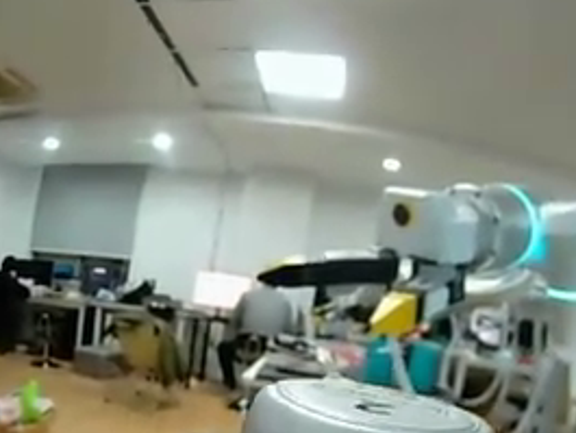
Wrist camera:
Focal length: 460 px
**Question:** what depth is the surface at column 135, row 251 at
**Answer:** 5.12 m.

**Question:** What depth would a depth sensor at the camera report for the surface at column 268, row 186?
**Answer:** 5.10 m.

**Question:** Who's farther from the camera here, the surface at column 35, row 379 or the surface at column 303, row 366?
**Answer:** The surface at column 35, row 379.

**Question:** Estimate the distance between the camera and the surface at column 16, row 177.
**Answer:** 5.21 m.

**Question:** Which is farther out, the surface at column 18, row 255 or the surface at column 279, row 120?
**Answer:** The surface at column 18, row 255.

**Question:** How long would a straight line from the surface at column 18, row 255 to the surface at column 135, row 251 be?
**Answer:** 1.74 m.

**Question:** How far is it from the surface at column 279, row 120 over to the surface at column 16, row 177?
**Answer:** 3.56 m.

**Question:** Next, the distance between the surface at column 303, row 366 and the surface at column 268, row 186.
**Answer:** 3.70 m.

